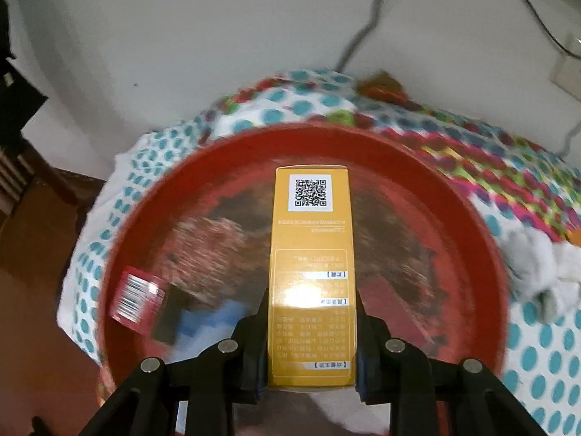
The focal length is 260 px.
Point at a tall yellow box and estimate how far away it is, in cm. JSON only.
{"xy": [311, 255], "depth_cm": 9.4}
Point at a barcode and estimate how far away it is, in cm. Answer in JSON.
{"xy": [136, 294], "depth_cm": 15.3}
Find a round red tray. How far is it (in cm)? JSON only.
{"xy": [475, 238], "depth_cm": 18.6}
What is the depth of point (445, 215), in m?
0.21
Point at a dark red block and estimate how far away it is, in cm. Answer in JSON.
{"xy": [393, 307], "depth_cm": 16.4}
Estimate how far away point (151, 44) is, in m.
0.32
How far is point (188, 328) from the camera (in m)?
0.17
